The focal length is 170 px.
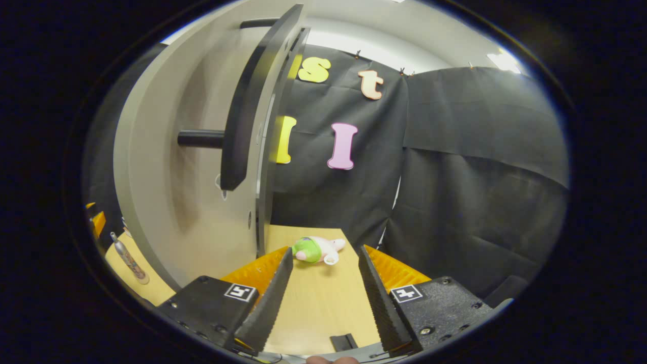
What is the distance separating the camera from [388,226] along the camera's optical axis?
110.7cm

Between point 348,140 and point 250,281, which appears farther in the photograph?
point 348,140

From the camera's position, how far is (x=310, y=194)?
97.5 cm

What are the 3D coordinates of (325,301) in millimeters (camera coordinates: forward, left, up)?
(384, -4, -420)

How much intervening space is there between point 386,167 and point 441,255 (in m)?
0.727

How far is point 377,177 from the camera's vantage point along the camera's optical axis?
3.391 ft

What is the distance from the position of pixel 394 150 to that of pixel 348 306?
1.010 meters

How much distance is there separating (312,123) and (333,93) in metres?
0.275

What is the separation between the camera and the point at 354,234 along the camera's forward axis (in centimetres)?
110.5

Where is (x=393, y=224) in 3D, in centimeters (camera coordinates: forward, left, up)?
(106.0, -49.8, -34.5)

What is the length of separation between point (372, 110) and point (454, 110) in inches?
20.98

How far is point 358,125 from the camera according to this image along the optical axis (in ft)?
3.081

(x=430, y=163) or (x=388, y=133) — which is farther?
(x=388, y=133)

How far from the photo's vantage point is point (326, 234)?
863 millimetres

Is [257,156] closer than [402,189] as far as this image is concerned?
Yes

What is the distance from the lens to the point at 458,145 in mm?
637

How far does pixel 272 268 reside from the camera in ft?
0.343
